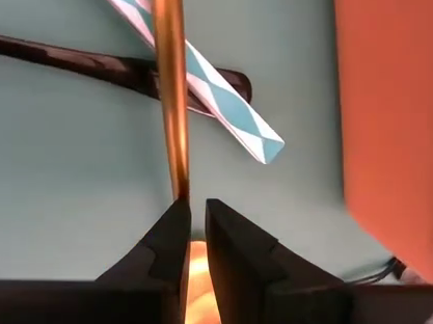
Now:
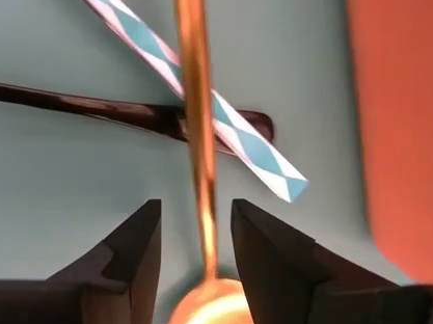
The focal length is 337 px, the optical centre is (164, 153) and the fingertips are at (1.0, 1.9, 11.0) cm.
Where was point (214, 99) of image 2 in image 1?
[188, 50]
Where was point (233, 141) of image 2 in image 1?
[207, 97]
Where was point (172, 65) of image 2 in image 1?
[142, 11]
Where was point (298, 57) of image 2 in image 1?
[276, 11]
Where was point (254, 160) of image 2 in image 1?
[230, 118]
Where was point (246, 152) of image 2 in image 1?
[221, 109]
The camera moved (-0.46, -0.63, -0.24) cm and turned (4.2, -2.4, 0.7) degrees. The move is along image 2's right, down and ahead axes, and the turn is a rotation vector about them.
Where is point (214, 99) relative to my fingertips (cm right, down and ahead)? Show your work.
In image 1: (188, 50)
Lens distortion: small
Without the rotation = (188, 50) rotated by (-4.2, 2.4, -0.7) degrees = (201, 76)
Shift in y = 76 - 99 = -23 px
Pixels from centre = 76 - 153 = -77 px
Depth = (focal length * move down - pixels from centre * move ahead) / shift = (337 * (-0.63) - (-77) * (-0.24)) / (-23) = (-212.31 - 18.48) / (-23) = -230.79 / (-23) = 10.0 cm
Right of the camera = (x - centre x) * depth / focal length = (214 - 164) * 10.0 / 337 = 1.5 cm
Down from the camera = (y - centre y) * depth / focal length = (99 - 153) * 10.0 / 337 = -1.6 cm
From the fingertips = (right, down, depth) - fingertips = (1.5, -1.6, 10.0) - (1.0, 1.9, 11.0) = (0.5, -3.5, -1.0) cm
Between the fingers? no
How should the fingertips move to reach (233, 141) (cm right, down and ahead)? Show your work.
In image 1: (207, 97)
Lens distortion: small
Without the rotation = (207, 97) rotated by (-4.2, 2.4, -0.7) degrees = (220, 121)
Shift in y = 121 - 141 = -20 px
Pixels from centre = 121 - 153 = -32 px
Depth = (focal length * move down - pixels from centre * move ahead) / shift = (337 * (-0.63) - (-32) * (-0.24)) / (-20) = (-212.31 - 7.68) / (-20) = -219.99 / (-20) = 11.0 cm
Right of the camera = (x - centre x) * depth / focal length = (233 - 164) * 11.0 / 337 = 2.3 cm
Down from the camera = (y - centre y) * depth / focal length = (141 - 153) * 11.0 / 337 = -0.4 cm
From the fingertips = (right, down, depth) - fingertips = (2.3, -0.4, 11.0) - (1.0, 1.9, 11.0) = (1.3, -2.3, 0.0) cm
Between the fingers? no
